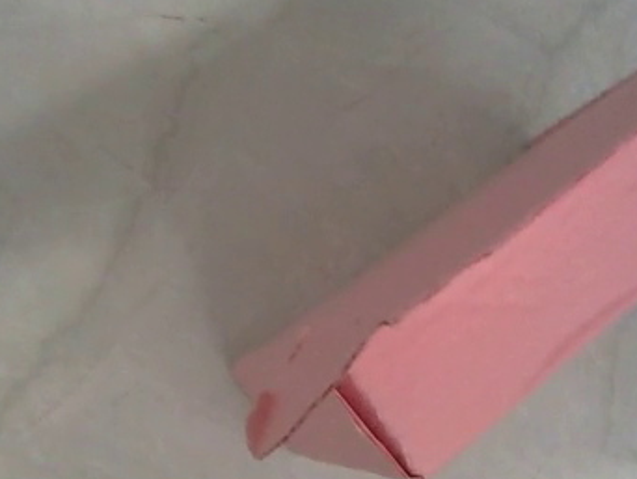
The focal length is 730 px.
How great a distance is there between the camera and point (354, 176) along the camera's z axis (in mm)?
290

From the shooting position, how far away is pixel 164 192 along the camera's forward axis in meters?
0.27

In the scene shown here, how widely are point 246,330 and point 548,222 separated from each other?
11.8cm

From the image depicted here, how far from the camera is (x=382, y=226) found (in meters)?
0.29

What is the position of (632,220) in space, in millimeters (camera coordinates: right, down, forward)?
(76, -4, 193)

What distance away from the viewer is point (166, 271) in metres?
0.26

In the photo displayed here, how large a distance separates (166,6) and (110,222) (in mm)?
89

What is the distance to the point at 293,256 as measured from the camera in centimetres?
27.6

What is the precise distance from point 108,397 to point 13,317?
4.4cm

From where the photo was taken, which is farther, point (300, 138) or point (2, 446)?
point (300, 138)

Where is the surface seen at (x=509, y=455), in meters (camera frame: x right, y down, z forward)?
(0.071, 0.081, 0.282)

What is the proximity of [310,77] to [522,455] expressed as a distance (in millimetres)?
166

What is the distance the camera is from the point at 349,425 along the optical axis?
0.565 feet

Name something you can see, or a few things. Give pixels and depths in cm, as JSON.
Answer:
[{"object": "paper box", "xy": [554, 252], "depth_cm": 18.6}]

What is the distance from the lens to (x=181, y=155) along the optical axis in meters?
0.27

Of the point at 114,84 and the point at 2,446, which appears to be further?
the point at 114,84

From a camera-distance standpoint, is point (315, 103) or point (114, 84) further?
point (315, 103)

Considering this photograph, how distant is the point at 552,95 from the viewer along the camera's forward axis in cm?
32.2
